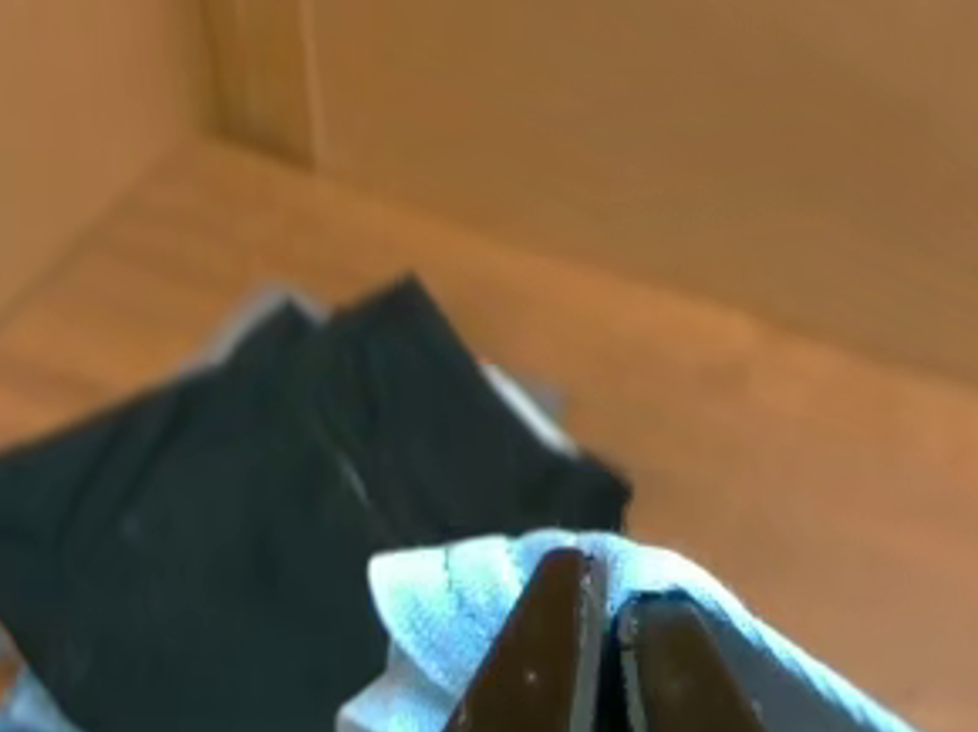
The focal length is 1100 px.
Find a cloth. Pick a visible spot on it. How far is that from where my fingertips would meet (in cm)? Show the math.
Where the fingertips would meet: at (603, 606), depth ≈ 9.5 cm
Cloth: at (173, 534), depth ≈ 55.2 cm
Ahead = object depth - fingertip depth = 55.2 - 9.5 = 45.7 cm
Right of the fingertips ≈ -22.2 cm
Down from the fingertips ≈ 12.6 cm
Distance = √(ahead² + right² + down²) = √(45.7² + (-22.2)² + 12.6²) = 52.3 cm
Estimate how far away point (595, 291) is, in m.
0.853
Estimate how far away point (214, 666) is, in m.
0.510
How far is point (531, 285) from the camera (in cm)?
85.1
